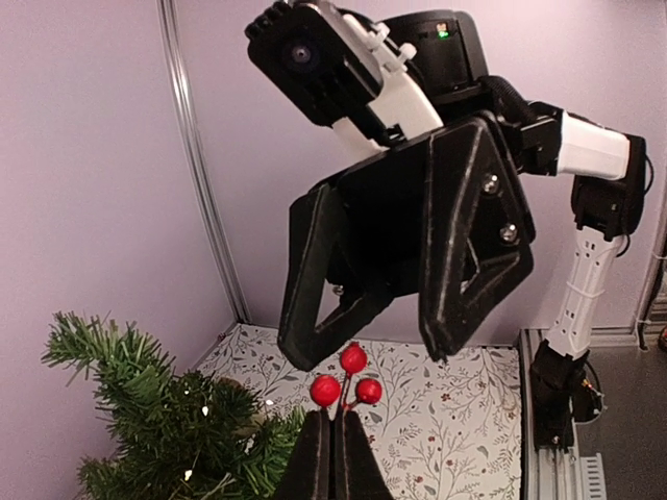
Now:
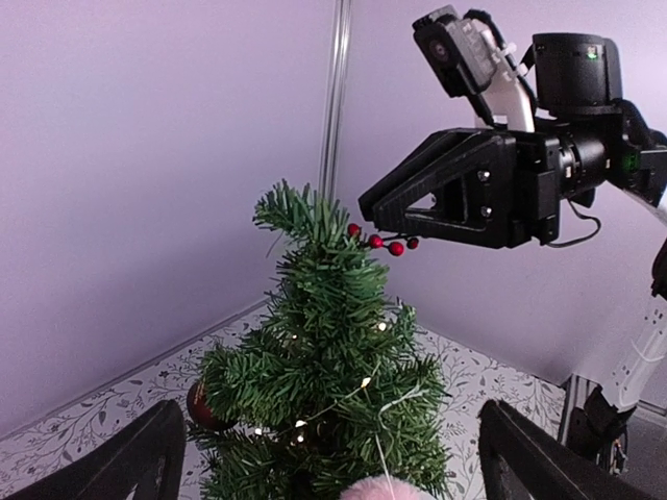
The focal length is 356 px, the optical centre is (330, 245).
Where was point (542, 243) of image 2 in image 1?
moved
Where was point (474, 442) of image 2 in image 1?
[433, 438]
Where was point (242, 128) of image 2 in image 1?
[108, 214]
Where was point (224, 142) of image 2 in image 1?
[95, 234]
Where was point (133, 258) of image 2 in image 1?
[53, 373]
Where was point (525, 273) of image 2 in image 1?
hidden
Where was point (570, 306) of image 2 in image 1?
hidden
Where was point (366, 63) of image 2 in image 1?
[210, 103]
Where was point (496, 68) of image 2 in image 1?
moved
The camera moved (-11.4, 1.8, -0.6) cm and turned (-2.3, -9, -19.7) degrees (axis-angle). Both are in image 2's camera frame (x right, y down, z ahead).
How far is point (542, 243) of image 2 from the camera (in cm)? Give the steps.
Match in image 1: it moved, so can't triangulate
Estimated depth: about 18.7 cm
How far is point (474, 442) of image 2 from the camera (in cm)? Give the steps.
Match in image 1: (433, 438)
Lens distortion: too large to triangulate
Estimated depth: about 51.3 cm
